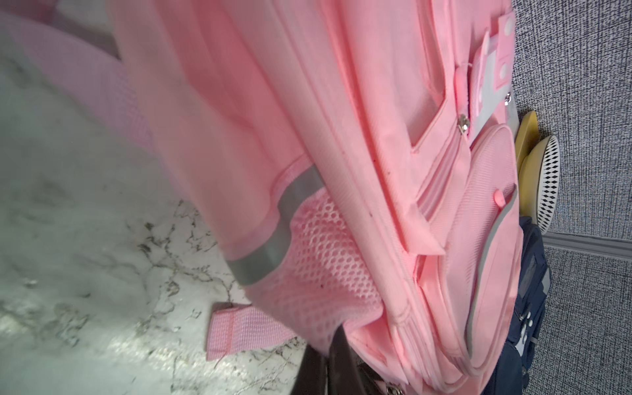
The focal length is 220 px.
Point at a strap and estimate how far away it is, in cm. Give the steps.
Pixel: (242, 329)
Edge pixels: (242, 305), (252, 349)
Apparent size = √((252 − 242)² + (349 − 305)²) = 45 px
Real size ≈ 2.9 cm
Depth = focal length × real size / apparent size = 220 × 2.9 / 45 = 14.2 cm
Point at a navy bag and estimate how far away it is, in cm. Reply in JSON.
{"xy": [510, 376], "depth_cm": 40.0}
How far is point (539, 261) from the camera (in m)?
0.419
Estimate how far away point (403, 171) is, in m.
0.109
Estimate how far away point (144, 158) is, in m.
0.103
